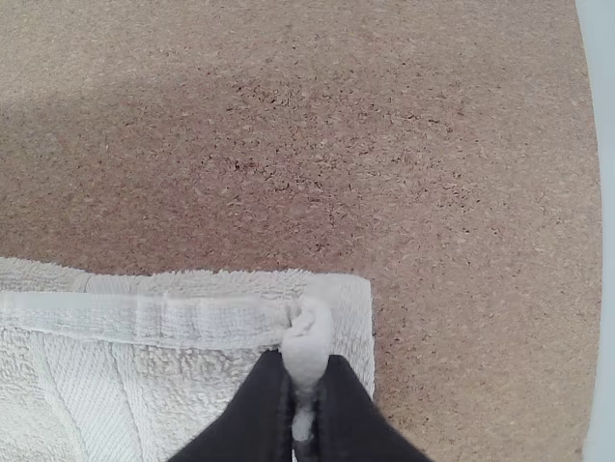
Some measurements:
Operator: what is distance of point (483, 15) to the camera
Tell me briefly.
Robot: Point (483, 15) sits 0.174 m from the camera.
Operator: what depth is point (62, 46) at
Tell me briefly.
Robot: In camera coordinates, point (62, 46) has a depth of 0.171 m.
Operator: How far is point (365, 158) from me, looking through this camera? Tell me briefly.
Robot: The z-distance from the camera to point (365, 158) is 0.168 m.
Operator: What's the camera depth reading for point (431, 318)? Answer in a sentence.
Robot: The distance from the camera to point (431, 318) comes out to 0.165 m.
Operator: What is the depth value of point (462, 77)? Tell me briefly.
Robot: The range from the camera to point (462, 77) is 0.171 m.
